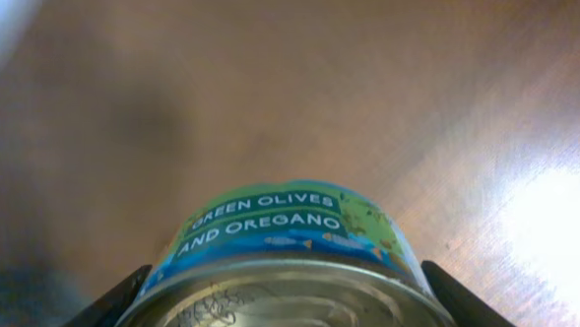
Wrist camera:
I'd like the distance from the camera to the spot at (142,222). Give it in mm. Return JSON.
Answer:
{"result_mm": 315}
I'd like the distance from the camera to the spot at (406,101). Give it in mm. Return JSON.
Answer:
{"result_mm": 257}
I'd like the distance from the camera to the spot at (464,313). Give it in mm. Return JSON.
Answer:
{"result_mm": 67}
